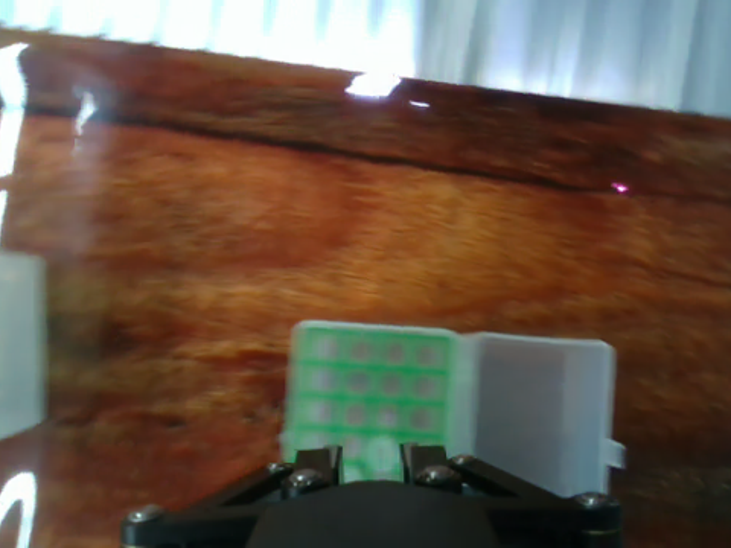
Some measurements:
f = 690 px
What's the distance from my viewpoint to pixel (x=555, y=169) in cm? Number only.
49.8
Estimate the real-world distance between pixel (x=197, y=189) and pixel (x=111, y=247). (Unit: cm) Number only.
7.5
Camera-to-pixel (x=111, y=247) range in cm? Number only.
51.1
camera to pixel (x=113, y=262) distance pls
(Unit: cm) Number only.
51.0
Looking at this photo, what's the depth of pixel (x=300, y=294) in cm? Number only.
50.2
what's the real distance pixel (x=287, y=75) to pixel (x=113, y=262)
(Unit: cm) Number only.
18.8
Depth reading at pixel (x=408, y=119) in cm? Number only.
50.5
